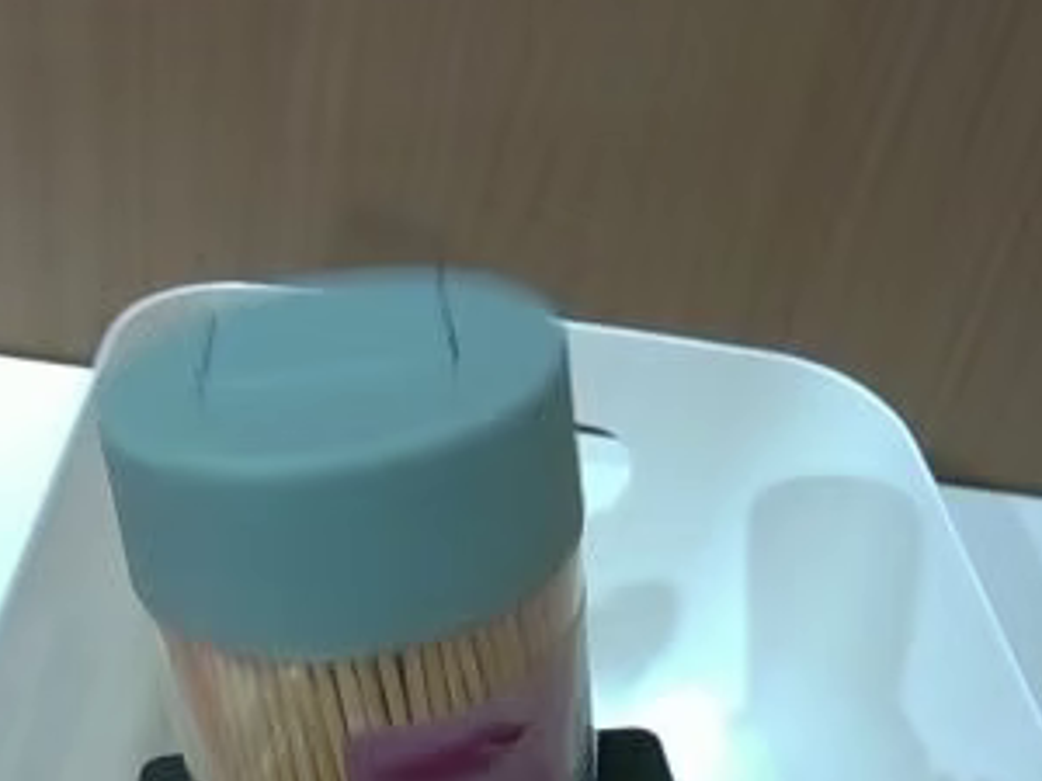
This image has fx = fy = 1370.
Any idea how wide the pale blue lid is? Use millimetres. Answer: approximately 42 mm
Checking: how far is the pale blue lid from my camera right now? Use millimetres. Answer: approximately 110 mm
